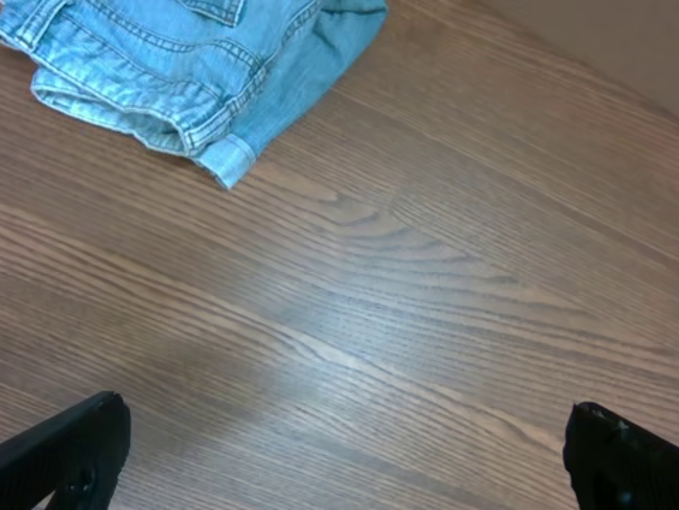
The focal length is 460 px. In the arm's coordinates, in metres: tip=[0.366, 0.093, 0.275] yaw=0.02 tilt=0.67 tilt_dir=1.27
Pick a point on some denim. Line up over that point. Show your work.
Denim: pixel (190, 72)
Going straight down, the gripper lands at: (260, 358)
Gap right in the image ≈ -0.062 m
Gap up in the image ≈ 0.200 m
Image right, in the arm's axes = (cos(yaw), sin(yaw)) = (cos(0.02), sin(0.02)) = (1.000, 0.020)
Image up, in the arm's axes = (-sin(yaw), cos(yaw)) = (-0.020, 1.000)
Move = gap right * image right + gap up * image up = -0.062 * (1.000, 0.020) + 0.200 * (-0.020, 1.000) = (-0.066, 0.199) m
New position = tip + move = (0.366, 0.093) + (-0.066, 0.199) = (0.300, 0.292) m
Length of the move = sqrt((-0.066)^2 + 0.199^2) = 0.210 m
Lined up to begin with (within 0.02 m)? 0.210 >= 0.02, so no
